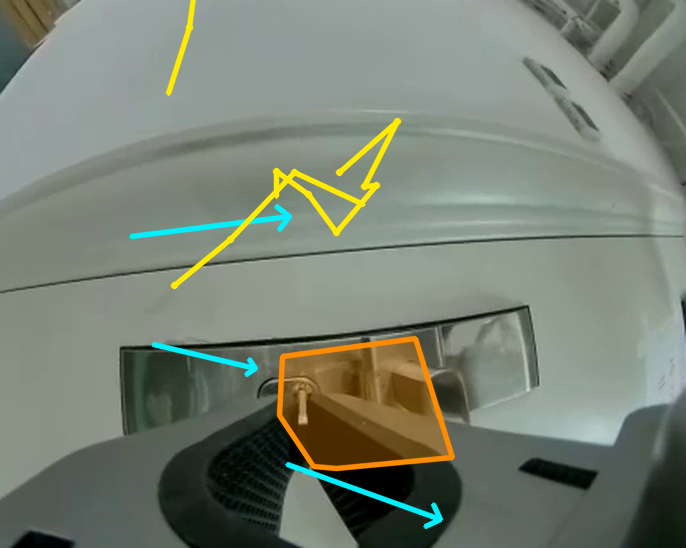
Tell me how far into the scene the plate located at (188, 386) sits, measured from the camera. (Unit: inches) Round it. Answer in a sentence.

The plate located at (188, 386) has a depth from the camera of 5 inches.

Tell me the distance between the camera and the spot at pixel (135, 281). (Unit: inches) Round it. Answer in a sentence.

The camera's distance to the spot at pixel (135, 281) comes out to 6 inches.

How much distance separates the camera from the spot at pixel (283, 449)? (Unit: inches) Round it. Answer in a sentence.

The z-distance from the camera to the spot at pixel (283, 449) is 3 inches.

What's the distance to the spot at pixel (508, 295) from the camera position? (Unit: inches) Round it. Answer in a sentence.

In this image, the depth of the spot at pixel (508, 295) is roughly 8 inches.

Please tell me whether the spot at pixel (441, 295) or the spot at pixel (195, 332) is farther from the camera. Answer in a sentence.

As for the spot at pixel (441, 295) and the spot at pixel (195, 332), the farther away is the spot at pixel (441, 295).

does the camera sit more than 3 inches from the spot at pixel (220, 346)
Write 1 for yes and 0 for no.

1

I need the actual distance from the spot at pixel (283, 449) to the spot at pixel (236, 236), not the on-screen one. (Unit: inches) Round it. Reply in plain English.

Straight-line distance, the spot at pixel (283, 449) to the spot at pixel (236, 236): 5 inches.

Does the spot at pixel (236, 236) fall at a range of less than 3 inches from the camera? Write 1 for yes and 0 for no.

0

